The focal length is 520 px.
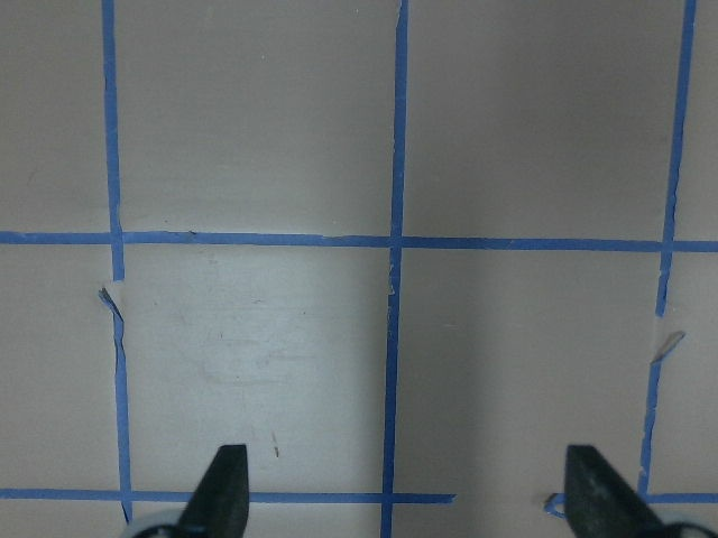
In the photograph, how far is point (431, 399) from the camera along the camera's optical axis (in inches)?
18.63

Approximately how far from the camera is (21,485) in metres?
0.47

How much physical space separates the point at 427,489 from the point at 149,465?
257 mm

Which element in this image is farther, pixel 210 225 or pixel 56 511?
pixel 56 511

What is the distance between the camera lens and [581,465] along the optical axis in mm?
134

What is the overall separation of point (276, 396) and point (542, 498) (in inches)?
10.55

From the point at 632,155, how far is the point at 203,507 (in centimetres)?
45.6

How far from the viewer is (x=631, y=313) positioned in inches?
18.42

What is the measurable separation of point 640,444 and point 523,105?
0.33m

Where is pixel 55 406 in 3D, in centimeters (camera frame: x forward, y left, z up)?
(46.5, 27.7, -12.4)

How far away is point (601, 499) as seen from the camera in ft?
0.40

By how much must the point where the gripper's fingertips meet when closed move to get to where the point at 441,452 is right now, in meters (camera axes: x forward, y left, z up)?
(0.319, -0.060, -0.112)

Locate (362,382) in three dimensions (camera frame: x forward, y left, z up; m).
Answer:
(0.470, 0.001, -0.104)

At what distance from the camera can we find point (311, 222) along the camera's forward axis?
0.45 metres

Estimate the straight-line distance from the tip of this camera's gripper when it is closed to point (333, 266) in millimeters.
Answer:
303

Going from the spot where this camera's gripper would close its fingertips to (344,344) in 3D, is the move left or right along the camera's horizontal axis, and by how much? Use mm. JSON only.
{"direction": "left", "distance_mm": 29}

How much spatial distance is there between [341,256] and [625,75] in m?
0.29

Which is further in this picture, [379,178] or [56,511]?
[56,511]

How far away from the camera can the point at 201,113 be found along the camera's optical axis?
43.6cm

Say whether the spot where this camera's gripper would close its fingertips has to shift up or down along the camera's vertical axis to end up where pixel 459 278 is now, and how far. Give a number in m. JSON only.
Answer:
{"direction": "up", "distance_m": 0.049}

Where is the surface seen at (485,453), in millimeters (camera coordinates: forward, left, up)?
(481, -112, -172)

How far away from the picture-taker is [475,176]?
1.471ft

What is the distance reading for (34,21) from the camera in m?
0.42

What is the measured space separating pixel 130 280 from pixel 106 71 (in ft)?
0.58
